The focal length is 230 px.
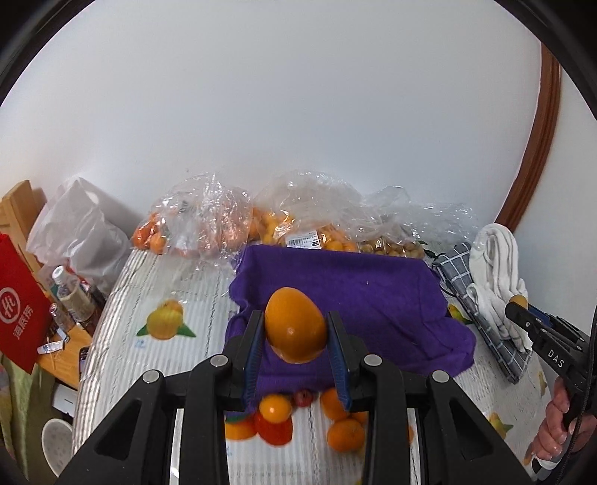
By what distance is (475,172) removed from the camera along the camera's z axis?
41.6 cm

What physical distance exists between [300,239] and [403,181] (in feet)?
0.873

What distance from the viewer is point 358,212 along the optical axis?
40.8 centimetres

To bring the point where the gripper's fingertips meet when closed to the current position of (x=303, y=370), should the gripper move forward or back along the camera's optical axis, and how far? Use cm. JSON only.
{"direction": "forward", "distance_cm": 12.3}

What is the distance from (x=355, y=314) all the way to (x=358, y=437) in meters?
0.182

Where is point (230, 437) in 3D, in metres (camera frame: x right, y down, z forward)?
(-0.069, 0.191, 0.185)

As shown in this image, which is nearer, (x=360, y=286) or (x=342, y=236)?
(x=360, y=286)

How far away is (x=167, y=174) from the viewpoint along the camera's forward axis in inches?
15.61

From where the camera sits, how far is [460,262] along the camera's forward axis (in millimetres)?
401

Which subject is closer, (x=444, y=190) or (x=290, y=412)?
(x=290, y=412)

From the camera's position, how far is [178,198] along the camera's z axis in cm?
33.4

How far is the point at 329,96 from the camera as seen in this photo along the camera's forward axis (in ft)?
1.058

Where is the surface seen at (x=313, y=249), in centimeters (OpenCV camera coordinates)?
(3.0, -1.6, 36.9)

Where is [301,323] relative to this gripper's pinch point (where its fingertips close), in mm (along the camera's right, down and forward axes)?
(3, -5, -26)

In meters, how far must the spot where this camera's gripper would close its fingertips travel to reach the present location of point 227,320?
0.192

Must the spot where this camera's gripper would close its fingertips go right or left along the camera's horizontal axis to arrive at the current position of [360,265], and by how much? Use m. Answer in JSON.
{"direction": "right", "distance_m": 0.114}

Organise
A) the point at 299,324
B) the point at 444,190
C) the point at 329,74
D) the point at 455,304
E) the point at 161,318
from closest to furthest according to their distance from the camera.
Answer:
1. the point at 299,324
2. the point at 161,318
3. the point at 329,74
4. the point at 455,304
5. the point at 444,190

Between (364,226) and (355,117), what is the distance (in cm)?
20.8

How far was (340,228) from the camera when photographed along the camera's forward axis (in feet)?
1.359

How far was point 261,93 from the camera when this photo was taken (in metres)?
0.313

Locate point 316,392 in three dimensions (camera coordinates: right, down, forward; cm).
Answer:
(2.5, 15.6, 23.7)

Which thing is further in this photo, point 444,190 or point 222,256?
point 444,190

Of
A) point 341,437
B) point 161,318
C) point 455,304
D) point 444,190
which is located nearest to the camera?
point 341,437

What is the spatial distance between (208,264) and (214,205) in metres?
0.098

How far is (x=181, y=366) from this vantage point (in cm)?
23.4

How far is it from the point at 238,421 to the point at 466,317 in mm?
436

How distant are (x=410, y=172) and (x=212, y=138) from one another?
40.7cm
